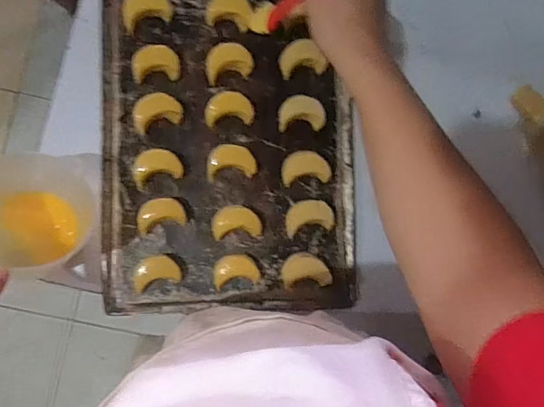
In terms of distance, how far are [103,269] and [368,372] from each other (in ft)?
1.415

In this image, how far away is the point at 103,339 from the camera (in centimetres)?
132.5

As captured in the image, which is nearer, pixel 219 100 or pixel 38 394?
pixel 219 100

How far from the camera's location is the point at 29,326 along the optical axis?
49.32 inches

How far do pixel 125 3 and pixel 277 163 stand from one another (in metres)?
0.288

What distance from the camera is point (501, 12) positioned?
2.140ft

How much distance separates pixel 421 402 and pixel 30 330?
1.308 metres

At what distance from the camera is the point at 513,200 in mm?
652

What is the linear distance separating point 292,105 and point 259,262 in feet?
0.711

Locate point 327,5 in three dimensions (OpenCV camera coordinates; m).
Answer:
(0.051, -0.182, 0.410)

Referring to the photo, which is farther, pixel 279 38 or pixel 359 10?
pixel 279 38

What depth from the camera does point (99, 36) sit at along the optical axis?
0.608 metres

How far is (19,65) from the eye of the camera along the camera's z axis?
4.441ft

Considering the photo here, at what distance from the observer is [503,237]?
0.349 metres

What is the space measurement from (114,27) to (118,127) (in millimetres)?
134

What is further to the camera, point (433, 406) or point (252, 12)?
point (252, 12)

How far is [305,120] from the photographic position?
0.618 m

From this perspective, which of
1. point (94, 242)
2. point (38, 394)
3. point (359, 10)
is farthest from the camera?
point (38, 394)

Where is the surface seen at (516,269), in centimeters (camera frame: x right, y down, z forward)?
(18.3, 5.0, 33.6)

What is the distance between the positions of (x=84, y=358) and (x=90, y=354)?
0.020m

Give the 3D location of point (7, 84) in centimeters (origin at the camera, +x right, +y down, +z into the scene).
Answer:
(-80.4, -36.1, 136.4)

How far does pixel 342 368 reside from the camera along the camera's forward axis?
0.247 m

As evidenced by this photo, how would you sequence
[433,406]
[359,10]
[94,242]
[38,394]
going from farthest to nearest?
[38,394], [94,242], [359,10], [433,406]
